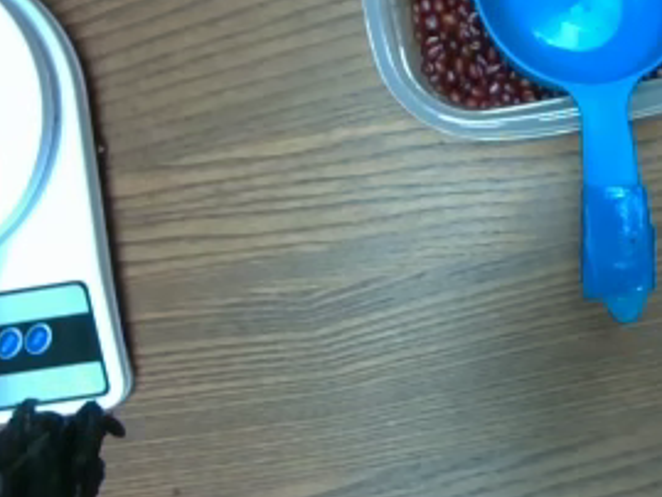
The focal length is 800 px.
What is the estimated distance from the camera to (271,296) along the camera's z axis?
15.60 inches

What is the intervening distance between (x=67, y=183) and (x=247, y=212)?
80mm

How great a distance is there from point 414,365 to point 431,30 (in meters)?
0.155

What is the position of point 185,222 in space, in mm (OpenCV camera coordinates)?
(-67, -13, 404)

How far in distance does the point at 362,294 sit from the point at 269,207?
61 millimetres

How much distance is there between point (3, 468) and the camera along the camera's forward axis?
0.088 m

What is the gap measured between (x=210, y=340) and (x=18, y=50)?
157 mm

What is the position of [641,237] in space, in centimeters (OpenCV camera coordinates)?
(11.1, -0.3, 27.4)

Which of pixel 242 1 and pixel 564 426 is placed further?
pixel 242 1

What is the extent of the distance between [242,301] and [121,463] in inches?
3.86

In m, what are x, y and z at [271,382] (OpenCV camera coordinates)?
(-0.025, 0.063, 0.399)

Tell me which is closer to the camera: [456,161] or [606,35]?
[606,35]

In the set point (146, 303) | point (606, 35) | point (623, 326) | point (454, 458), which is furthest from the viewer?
point (146, 303)

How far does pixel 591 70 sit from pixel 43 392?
0.953 feet

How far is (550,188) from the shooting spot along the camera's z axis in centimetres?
36.0

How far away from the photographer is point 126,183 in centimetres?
41.0

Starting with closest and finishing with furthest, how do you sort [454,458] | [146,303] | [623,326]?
[623,326]
[454,458]
[146,303]

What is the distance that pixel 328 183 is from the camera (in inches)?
15.17

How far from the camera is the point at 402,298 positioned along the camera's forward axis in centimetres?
38.1

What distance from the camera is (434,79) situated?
0.328 metres

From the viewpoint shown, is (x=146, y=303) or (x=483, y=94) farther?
(x=146, y=303)

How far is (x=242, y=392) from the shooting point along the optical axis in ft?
1.322

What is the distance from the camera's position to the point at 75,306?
1.306 ft
